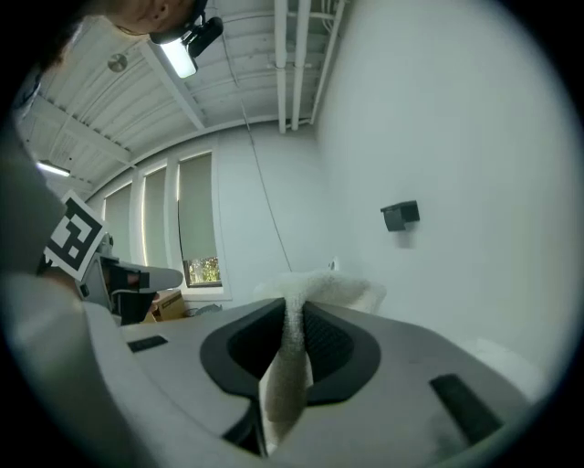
Find how much deeper the point at 225,110 is than the point at 413,228 in this image. Use feet.

3.1

Depth reading at the point at 275,271 in feet?

5.6

how far away is the point at 201,154 from the camera in this shot
Use feet.

6.2

Would you say the point at 294,345 lies more than 0.53 ft from where the camera is? (Y/N)

N

If I drew a straight line from the point at 222,180 to the point at 339,174, how long would it be in feet?

5.1

Camera distance of the point at 339,174 in feet?

4.5

